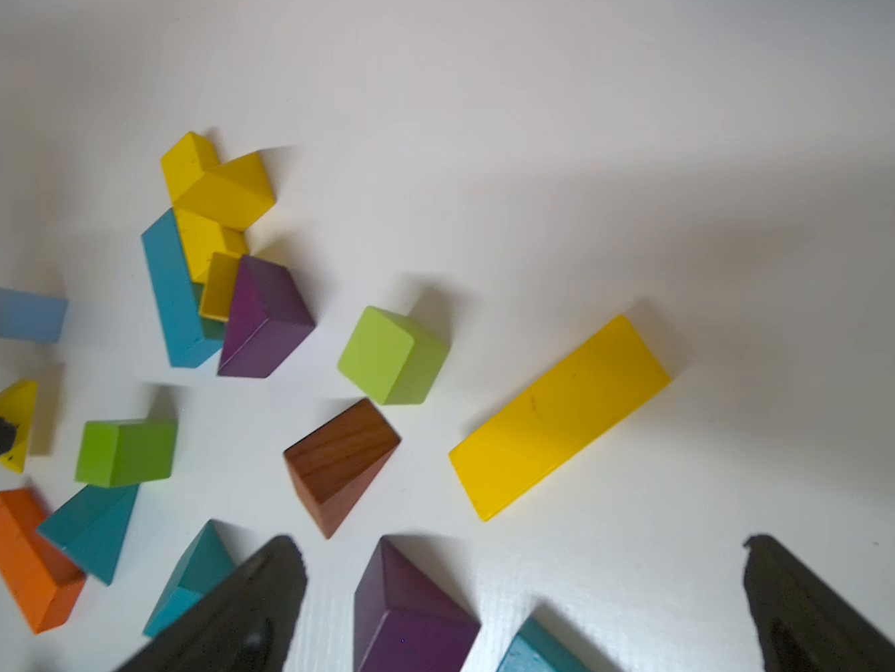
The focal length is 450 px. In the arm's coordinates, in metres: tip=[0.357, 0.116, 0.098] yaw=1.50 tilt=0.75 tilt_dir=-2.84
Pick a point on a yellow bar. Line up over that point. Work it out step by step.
Yellow bar: pixel (609, 377)
Going straight down, the gripper lands at: (591, 497)
Offset right in the image ≈ 0.011 m
Offset up in the image ≈ 0.043 m
Image right, in the arm's axes = (cos(yaw), sin(yaw)) = (cos(1.50), sin(1.50)) = (0.071, 0.997)
Image up, in the arm's axes = (-sin(yaw), cos(yaw)) = (-0.997, 0.071)
Move = offset right × image right + offset up × image up = 0.011 × (0.071, 0.997) + 0.043 × (-0.997, 0.071) = (-0.042, 0.014) m
New position = tip + move = (0.357, 0.116) + (-0.042, 0.014) = (0.315, 0.130) m
Distance to move = √((-0.042)² + 0.014²) = 0.044 m
Lined up to begin with (within 0.02 m)? 0.044 ≥ 0.02, so no
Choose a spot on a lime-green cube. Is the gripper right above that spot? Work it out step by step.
Lime-green cube: pixel (392, 360)
Going straight down, the gripper lands at: (591, 497)
Offset right in the image ≈ -0.077 m
Offset up in the image ≈ 0.050 m
Image right, in the arm's axes = (cos(yaw), sin(yaw)) = (cos(1.50), sin(1.50)) = (0.071, 0.997)
Image up, in the arm's axes = (-sin(yaw), cos(yaw)) = (-0.997, 0.071)
Move = offset right × image right + offset up × image up = -0.077 × (0.071, 0.997) + 0.050 × (-0.997, 0.071) = (-0.055, -0.073) m
New position = tip + move = (0.357, 0.116) + (-0.055, -0.073) = (0.302, 0.043) m
Distance to move = √((-0.055)² + (-0.073)²) = 0.091 m
Lined up (within 0.02 m)? 0.091 ≥ 0.02, so no
